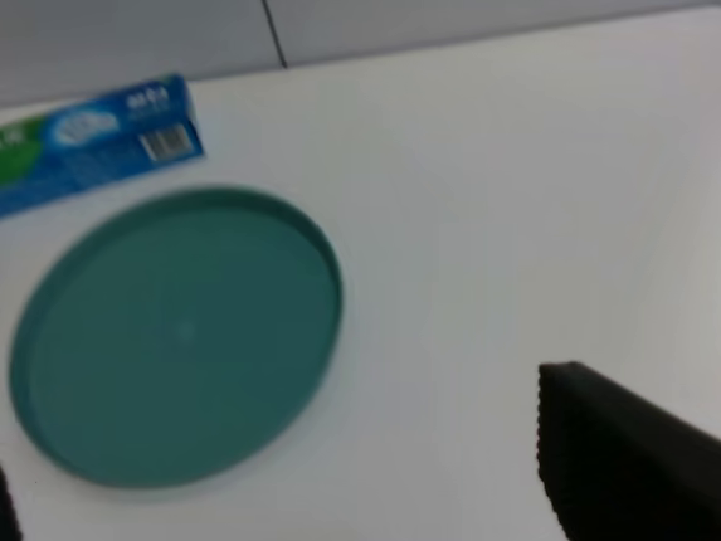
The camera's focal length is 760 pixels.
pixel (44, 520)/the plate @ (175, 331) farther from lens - the plate @ (175, 331)
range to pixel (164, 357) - 45cm
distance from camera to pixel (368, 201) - 54cm
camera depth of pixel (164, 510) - 38cm
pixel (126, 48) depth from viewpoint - 65cm
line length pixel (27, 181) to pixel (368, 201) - 25cm
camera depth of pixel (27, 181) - 56cm
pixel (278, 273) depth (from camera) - 49cm
